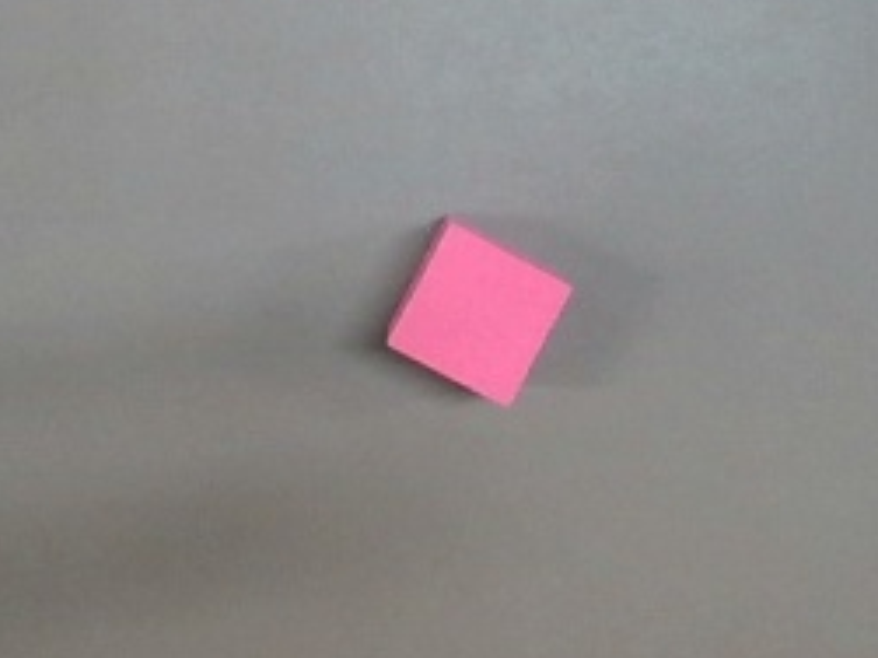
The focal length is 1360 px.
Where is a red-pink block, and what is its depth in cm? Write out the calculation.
Location: (477, 316)
Opposite edges: (415, 281), (539, 346)
Apparent size = √((539 - 415)² + (346 - 281)²) = 140 px
Physical size ≈ 6.0 cm
Distance = focal length × physical size / apparent size = 1360 × 6.0 / 140 = 58.3 cm
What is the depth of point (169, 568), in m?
0.652
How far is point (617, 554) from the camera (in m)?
0.653
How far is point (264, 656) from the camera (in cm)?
65.7
